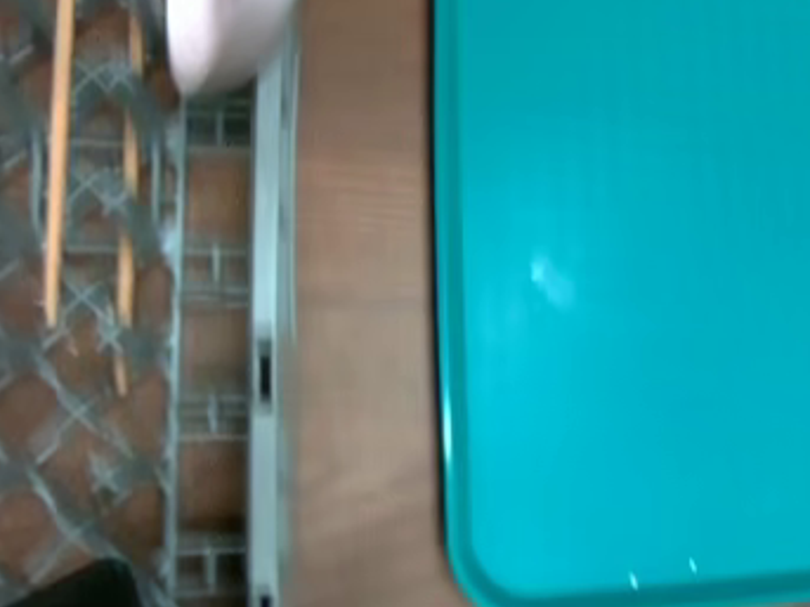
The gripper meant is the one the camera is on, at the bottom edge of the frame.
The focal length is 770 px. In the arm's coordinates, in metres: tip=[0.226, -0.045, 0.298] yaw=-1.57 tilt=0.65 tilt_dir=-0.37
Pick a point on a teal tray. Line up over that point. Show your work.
Teal tray: pixel (676, 258)
Where the gripper would land: (343, 481)
Offset right in the image ≈ 0.187 m
Offset up in the image ≈ 0.130 m
Image right, in the arm's axes = (cos(yaw), sin(yaw)) = (cos(-1.57), sin(-1.57)) = (0.001, -1.000)
Image up, in the arm's axes = (-sin(yaw), cos(yaw)) = (1.000, 0.001)
Move = offset right × image right + offset up × image up = 0.187 × (0.001, -1.000) + 0.130 × (1.000, 0.001) = (0.130, -0.187) m
Target = tip + move = (0.226, -0.045) + (0.130, -0.187) = (0.356, -0.232) m
Length of the move = √(0.130² + (-0.187)²) = 0.228 m
Lined up before the move (within 0.02 m)? 0.228 ≥ 0.02, so no
